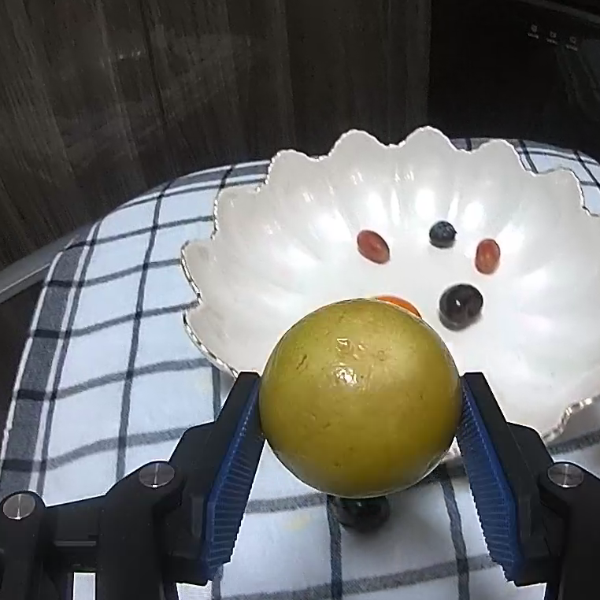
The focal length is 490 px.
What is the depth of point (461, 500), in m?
0.232
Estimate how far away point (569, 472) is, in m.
0.072
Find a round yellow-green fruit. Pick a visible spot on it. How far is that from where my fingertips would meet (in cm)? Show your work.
Where the fingertips would meet: at (358, 387), depth ≈ 13.1 cm
Round yellow-green fruit: at (360, 409), depth ≈ 9.0 cm
Ahead = object depth − fingertip depth = 9.0 − 13.1 = -4.1 cm
Right of the fingertips ≈ 0.0 cm
Down from the fingertips ≈ -0.6 cm
Total distance = √(ahead² + right² + down²) = √((-4.1)² + 0.0² + (-0.6)²) = 4.1 cm
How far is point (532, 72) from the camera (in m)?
0.560
